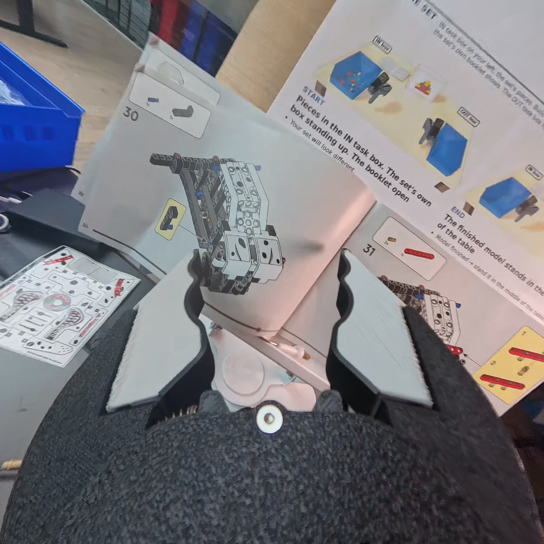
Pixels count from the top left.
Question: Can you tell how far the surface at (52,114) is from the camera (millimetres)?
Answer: 328 millimetres.

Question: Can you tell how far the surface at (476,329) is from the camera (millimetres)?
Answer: 176 millimetres.

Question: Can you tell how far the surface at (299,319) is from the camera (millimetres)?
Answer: 179 millimetres.

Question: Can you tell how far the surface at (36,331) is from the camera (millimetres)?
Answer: 237 millimetres.

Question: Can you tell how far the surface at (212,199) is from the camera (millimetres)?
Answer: 159 millimetres.

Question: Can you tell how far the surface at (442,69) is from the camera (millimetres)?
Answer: 147 millimetres.

